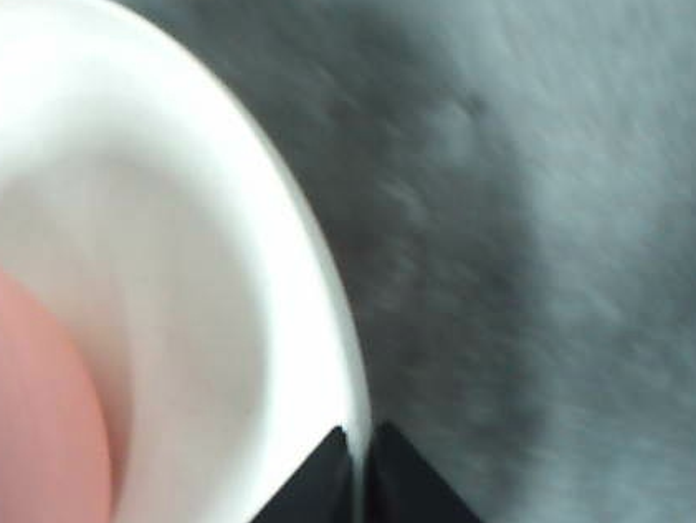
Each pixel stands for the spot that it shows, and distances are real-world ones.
(1) How far is the spot at (x=45, y=242) from the spot at (x=624, y=449)?
Solution: 5.5 inches
(2) how far is it the spot at (x=321, y=431) to the spot at (x=638, y=131)
Solution: 3.4 inches
(3) How far into the scene is the spot at (x=638, y=131), counting from the camera?
Solution: 5.8 inches
(4) Depth of the spot at (x=321, y=431) from the viewer?
Solution: 5.7 inches
